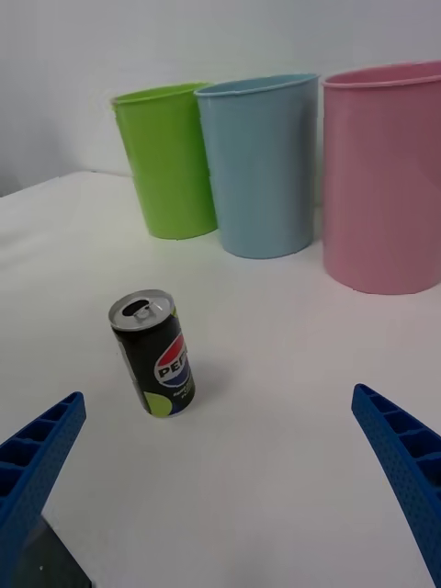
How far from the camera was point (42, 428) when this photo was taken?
0.120m

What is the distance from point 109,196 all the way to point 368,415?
0.880 m

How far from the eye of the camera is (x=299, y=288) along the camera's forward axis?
1.504ft

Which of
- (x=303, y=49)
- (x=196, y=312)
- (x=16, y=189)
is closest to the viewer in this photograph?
(x=196, y=312)

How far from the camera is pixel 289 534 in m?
0.231

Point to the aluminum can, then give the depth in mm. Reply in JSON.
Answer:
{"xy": [153, 354], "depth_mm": 279}

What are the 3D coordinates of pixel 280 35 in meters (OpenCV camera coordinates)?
(0.100, -0.411, 0.560)

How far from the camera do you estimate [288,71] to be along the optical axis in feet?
1.908

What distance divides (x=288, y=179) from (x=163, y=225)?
239 mm

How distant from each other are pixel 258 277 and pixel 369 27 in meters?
0.373

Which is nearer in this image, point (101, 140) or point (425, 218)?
point (425, 218)

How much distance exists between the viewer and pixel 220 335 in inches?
15.85

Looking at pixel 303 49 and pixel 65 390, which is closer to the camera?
pixel 65 390

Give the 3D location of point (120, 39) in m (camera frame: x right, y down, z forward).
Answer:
(-0.204, -0.546, 0.757)

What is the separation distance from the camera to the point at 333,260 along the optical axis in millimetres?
449

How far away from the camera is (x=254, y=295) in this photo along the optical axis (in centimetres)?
46.0

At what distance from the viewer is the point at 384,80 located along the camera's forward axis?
0.424 metres

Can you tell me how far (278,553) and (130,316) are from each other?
18.9 cm
